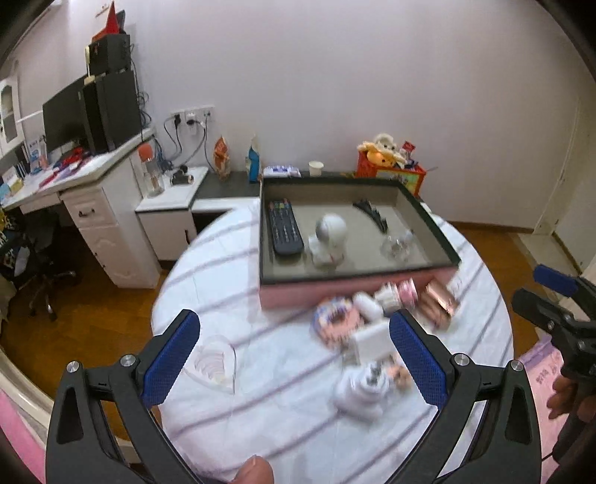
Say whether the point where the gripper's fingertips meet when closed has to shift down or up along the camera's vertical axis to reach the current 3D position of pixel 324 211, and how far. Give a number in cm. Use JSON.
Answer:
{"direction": "up", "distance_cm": 9.6}

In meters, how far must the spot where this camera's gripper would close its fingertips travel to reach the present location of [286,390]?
0.135

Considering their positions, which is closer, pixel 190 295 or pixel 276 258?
pixel 190 295

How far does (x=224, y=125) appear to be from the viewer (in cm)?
103.9

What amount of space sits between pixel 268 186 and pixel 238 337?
273 mm

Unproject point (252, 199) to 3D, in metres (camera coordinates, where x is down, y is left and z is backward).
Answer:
(-0.204, 0.178, -1.004)

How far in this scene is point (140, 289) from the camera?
43.10 inches

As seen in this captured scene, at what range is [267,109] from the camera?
100.6 cm

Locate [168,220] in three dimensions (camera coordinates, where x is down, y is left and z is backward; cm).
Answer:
(-11.4, 58.1, -95.7)

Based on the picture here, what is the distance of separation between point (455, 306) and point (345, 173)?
1.130 metres

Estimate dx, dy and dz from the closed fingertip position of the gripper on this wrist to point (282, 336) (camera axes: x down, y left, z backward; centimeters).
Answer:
(7.0, 1.1, -11.8)

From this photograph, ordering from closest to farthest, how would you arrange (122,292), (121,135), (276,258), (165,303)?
(165,303), (276,258), (121,135), (122,292)

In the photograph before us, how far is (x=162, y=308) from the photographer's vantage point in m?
0.263

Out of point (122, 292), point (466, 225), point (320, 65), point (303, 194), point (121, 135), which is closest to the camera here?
point (303, 194)

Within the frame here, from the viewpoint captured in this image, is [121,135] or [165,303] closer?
[165,303]

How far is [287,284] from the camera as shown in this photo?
0.246 m

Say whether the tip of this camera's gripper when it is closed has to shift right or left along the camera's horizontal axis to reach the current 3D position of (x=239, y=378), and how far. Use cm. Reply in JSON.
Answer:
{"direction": "left", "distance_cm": 5.6}

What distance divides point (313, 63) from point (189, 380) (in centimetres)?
122.6

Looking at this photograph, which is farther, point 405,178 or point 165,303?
point 405,178

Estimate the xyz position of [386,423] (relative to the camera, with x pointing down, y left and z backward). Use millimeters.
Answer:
(184, -97, -169)

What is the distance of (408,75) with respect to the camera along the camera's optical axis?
2.816 feet

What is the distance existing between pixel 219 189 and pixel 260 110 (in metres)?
0.457

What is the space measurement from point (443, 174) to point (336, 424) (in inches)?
63.75

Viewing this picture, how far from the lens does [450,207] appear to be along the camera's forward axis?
146.2cm

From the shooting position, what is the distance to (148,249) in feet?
3.413

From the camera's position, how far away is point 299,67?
2.821 feet

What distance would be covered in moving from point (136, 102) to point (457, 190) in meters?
2.128
